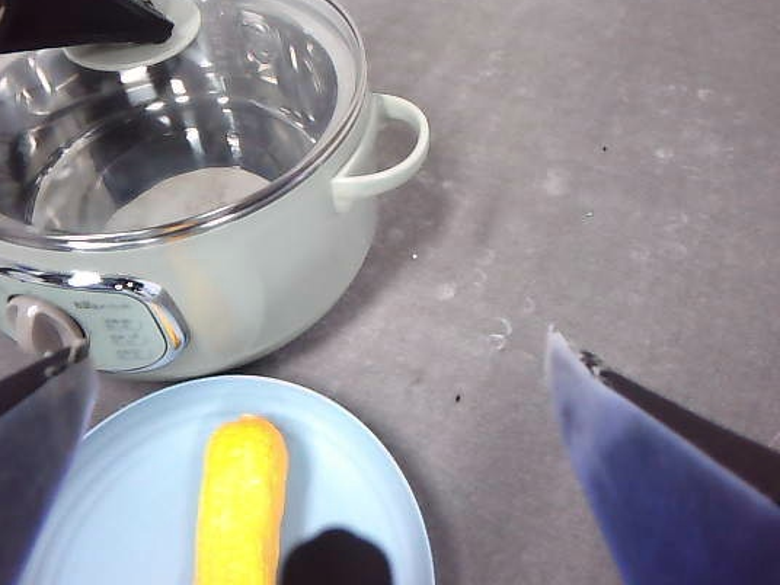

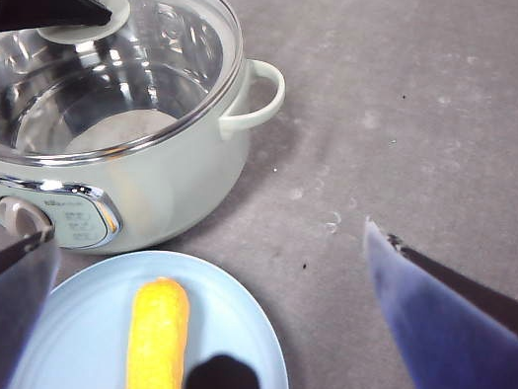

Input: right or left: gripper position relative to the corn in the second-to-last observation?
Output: Right
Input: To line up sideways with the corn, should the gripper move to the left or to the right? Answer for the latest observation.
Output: Left
